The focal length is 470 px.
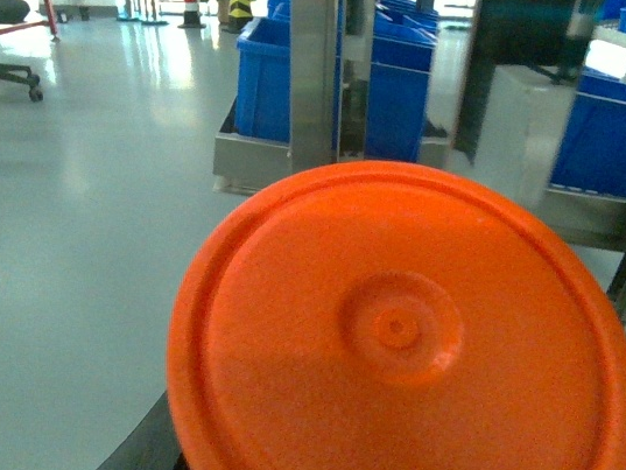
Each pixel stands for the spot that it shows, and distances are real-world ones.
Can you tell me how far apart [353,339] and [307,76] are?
0.669 m

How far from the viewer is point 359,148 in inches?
26.80

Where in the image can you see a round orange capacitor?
(400, 343)

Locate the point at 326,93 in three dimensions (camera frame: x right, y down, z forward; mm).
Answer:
(20, -210, 701)

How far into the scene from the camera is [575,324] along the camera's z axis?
0.216 feet

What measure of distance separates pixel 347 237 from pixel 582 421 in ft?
0.134

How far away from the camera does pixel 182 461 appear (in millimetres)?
66

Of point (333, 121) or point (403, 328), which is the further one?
point (333, 121)

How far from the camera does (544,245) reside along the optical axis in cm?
6.7

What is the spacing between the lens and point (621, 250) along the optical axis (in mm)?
926

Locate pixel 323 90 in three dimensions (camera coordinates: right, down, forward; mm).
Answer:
(14, -215, 699)

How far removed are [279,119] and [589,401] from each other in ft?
2.586

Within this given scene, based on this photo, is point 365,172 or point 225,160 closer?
point 365,172

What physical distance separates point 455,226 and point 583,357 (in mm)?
25

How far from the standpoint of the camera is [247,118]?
32.49 inches

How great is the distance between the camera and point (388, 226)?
66mm

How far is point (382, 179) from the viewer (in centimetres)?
6.7
